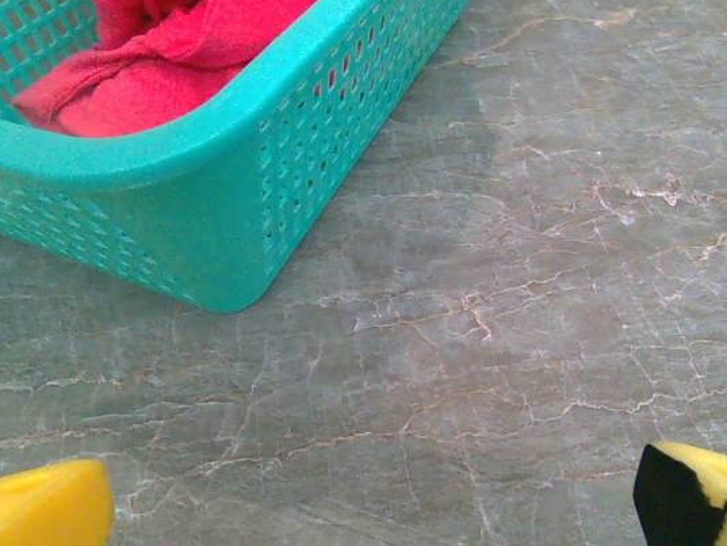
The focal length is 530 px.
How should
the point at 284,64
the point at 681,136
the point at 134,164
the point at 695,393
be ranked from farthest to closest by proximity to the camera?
the point at 681,136 → the point at 695,393 → the point at 284,64 → the point at 134,164

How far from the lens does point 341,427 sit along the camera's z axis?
176mm

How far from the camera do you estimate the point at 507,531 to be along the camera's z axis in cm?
15.1

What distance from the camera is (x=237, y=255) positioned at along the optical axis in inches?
6.65

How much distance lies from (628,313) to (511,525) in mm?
91

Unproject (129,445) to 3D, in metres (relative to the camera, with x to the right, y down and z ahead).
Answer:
(-0.078, 0.058, 0.177)

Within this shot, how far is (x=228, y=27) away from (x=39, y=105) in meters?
0.11

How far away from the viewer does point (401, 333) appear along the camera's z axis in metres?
0.20

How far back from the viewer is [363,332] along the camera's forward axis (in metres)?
0.20

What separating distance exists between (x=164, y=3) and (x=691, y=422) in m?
0.29

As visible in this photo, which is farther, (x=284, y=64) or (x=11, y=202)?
(x=11, y=202)

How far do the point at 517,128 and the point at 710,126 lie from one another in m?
0.09

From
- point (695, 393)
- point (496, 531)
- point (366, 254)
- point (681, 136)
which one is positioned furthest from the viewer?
point (681, 136)

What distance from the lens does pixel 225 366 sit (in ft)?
0.64

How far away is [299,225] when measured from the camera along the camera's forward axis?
21.0cm

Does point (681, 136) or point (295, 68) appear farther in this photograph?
point (681, 136)

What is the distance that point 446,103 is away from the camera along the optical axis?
293 mm

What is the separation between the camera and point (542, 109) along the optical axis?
0.28m

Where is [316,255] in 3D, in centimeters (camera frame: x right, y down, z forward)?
(-2.0, -0.7, 22.7)

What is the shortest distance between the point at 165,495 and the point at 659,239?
20.9cm

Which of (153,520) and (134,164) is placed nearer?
(134,164)

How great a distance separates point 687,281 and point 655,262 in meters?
0.01

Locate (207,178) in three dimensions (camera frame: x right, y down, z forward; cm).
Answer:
(-3.7, -2.2, 12.5)
